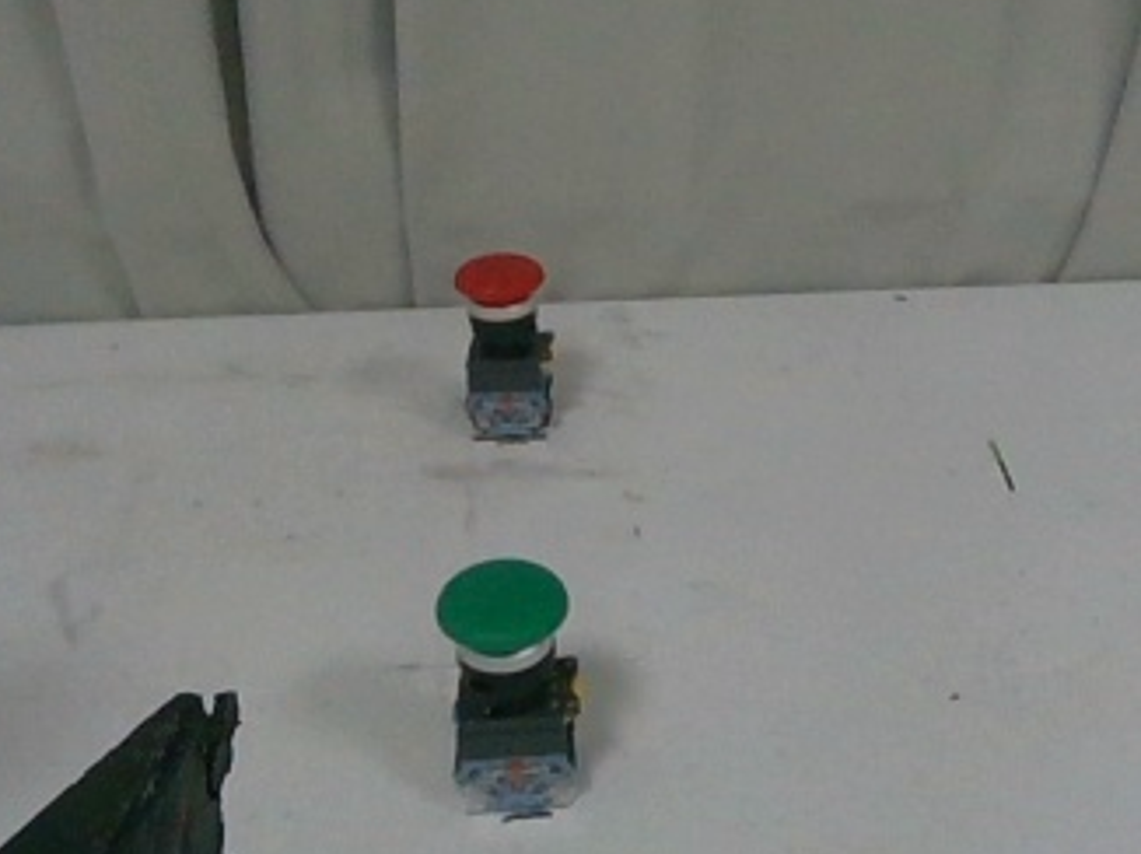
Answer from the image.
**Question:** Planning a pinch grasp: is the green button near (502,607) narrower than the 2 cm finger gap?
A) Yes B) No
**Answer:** B

